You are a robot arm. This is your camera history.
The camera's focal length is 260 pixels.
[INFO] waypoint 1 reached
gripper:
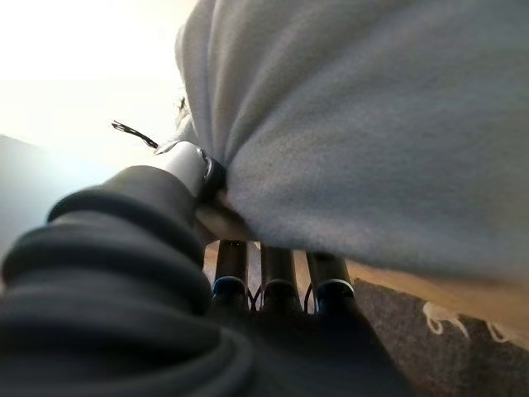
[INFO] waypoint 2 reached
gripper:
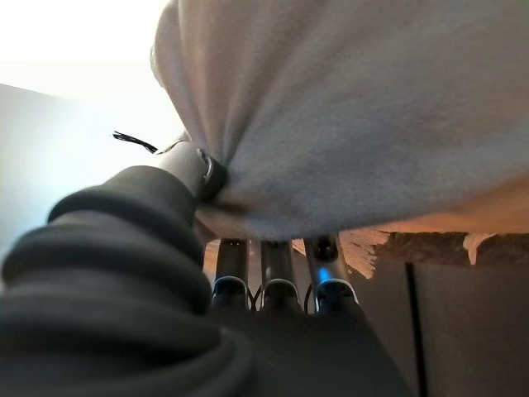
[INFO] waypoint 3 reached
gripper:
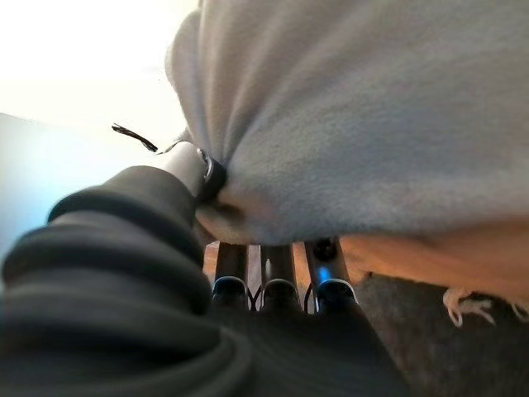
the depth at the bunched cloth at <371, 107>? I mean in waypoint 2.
0.077 m

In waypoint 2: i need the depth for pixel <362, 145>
0.079 m

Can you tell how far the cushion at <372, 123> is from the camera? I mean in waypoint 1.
0.076 m

